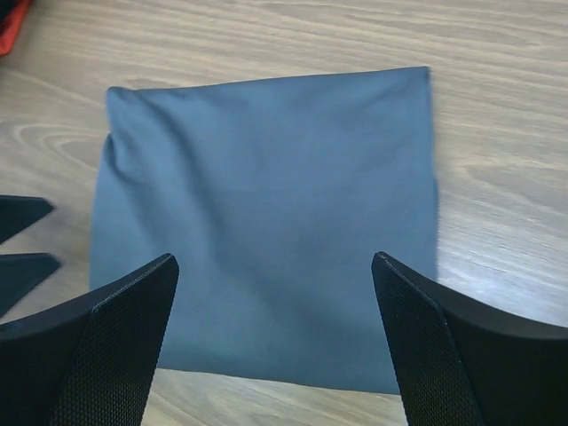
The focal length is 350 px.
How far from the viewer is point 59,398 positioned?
2.88 inches

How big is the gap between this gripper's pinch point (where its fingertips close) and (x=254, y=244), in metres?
0.12

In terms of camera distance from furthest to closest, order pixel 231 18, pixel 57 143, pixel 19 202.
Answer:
pixel 57 143 → pixel 231 18 → pixel 19 202

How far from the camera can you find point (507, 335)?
6.0 centimetres

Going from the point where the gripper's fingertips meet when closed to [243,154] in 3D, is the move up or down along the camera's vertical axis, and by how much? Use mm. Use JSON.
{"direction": "up", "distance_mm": 68}

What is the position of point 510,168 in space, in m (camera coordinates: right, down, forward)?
(0.149, -0.031, 0.229)

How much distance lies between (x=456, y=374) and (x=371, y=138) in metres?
0.20

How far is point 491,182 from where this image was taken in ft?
0.76

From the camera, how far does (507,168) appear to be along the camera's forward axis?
23.0 cm

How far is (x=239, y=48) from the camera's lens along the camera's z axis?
294 millimetres

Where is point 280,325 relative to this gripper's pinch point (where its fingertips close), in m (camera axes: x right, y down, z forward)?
(0.002, 0.058, 0.095)

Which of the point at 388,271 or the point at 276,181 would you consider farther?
the point at 276,181

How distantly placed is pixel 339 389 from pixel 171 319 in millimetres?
131

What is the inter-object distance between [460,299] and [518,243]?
16.6cm

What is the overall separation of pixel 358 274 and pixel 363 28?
0.617 feet

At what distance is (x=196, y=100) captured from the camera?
29.5 cm

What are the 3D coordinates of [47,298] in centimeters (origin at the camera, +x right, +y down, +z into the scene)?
(-21.5, 7.5, 31.0)

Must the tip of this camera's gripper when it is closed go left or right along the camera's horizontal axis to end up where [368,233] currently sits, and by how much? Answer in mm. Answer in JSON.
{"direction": "right", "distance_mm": 64}

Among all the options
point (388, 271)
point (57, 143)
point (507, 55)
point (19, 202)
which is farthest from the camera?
point (57, 143)

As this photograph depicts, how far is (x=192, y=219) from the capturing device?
0.27 metres

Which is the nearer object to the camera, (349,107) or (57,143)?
(349,107)

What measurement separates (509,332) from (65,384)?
0.09 meters

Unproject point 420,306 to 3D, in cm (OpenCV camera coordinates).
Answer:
(3.7, 2.6, 9.6)

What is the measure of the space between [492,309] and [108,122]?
336mm

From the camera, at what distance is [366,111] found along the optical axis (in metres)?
0.26

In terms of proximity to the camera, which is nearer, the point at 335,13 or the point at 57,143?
the point at 335,13

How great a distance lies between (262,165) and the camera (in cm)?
27.4
